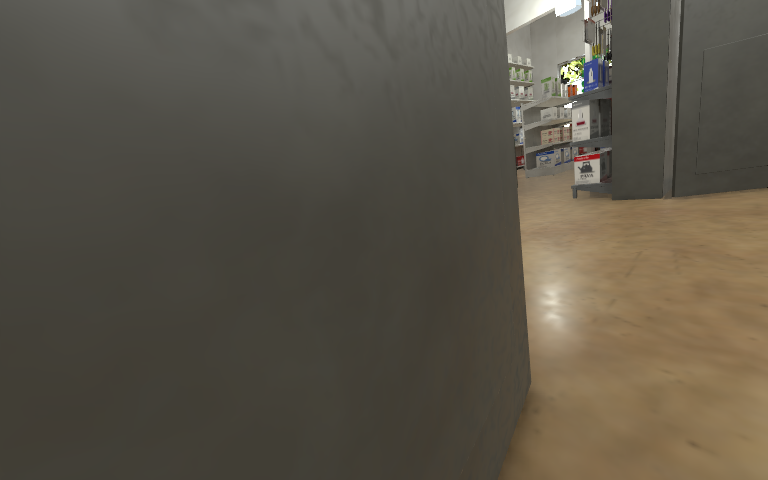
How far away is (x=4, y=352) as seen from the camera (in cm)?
8.2

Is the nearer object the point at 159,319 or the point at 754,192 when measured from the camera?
the point at 159,319

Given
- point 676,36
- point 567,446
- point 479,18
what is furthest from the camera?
point 676,36

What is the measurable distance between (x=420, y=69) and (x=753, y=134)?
2.70m

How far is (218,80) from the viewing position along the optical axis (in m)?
0.13

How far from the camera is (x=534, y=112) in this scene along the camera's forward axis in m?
5.29

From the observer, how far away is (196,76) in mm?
119

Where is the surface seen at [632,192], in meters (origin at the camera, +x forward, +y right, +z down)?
(2.108, 1.884, -0.360)

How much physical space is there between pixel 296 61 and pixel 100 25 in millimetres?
81

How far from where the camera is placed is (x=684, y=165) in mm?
1853

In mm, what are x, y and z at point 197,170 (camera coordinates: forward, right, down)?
(119, -80, -30)

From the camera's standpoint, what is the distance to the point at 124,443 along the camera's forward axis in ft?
0.34

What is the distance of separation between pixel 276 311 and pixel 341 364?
0.207 ft

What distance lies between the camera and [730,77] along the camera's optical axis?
1.67 meters

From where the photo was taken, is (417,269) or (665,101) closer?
(417,269)

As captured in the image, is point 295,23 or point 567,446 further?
point 567,446

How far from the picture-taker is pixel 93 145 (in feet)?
0.31

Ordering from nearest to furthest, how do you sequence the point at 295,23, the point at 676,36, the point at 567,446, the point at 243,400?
1. the point at 243,400
2. the point at 295,23
3. the point at 567,446
4. the point at 676,36

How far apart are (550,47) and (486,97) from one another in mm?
10393

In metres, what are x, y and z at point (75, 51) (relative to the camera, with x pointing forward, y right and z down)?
(0.092, -0.103, -0.063)

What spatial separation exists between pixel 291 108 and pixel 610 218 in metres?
2.17

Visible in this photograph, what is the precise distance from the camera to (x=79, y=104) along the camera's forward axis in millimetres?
93

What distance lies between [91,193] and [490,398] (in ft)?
1.52
